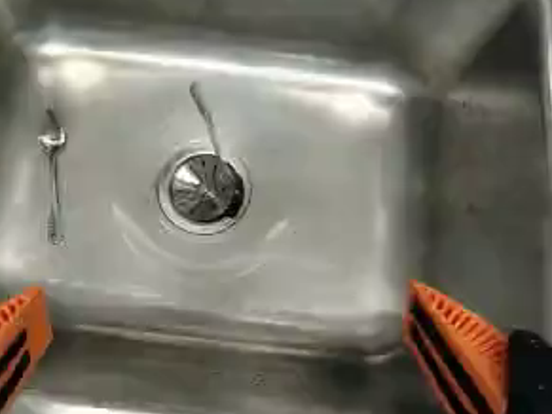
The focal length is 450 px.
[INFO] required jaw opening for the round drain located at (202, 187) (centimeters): 10.8
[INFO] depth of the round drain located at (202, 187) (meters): 0.547
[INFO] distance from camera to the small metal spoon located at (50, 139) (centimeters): 53.9
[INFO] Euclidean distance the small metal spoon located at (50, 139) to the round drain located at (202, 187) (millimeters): 189
